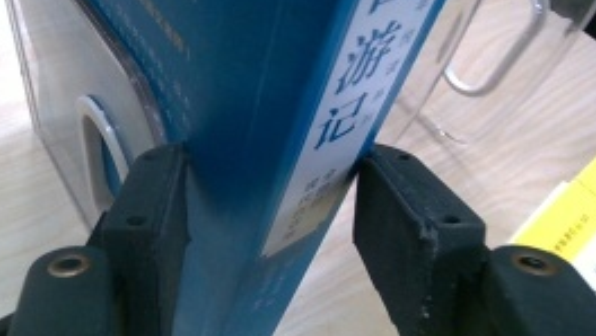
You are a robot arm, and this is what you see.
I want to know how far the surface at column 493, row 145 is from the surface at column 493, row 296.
32.4 cm.
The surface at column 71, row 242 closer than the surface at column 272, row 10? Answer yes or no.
No.
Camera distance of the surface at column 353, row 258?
27.2 cm.
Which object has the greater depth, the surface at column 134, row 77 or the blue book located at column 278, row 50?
The surface at column 134, row 77.
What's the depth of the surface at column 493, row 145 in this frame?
37.2 cm.
